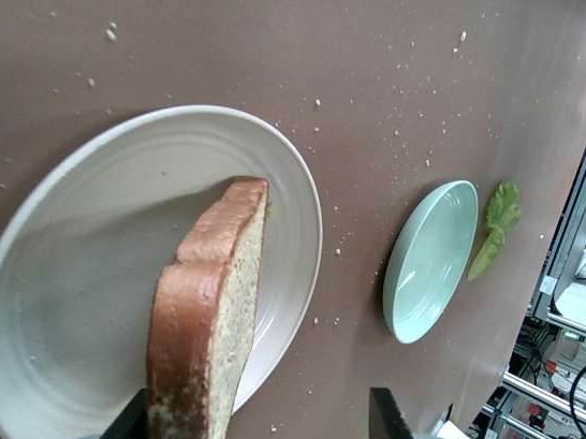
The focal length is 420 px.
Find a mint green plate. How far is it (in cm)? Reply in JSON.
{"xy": [430, 253], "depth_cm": 50.9}
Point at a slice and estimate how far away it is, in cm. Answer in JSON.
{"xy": [206, 293], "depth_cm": 11.7}
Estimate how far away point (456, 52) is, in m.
0.394
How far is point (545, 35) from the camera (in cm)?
57.5
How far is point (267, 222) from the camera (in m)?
0.266
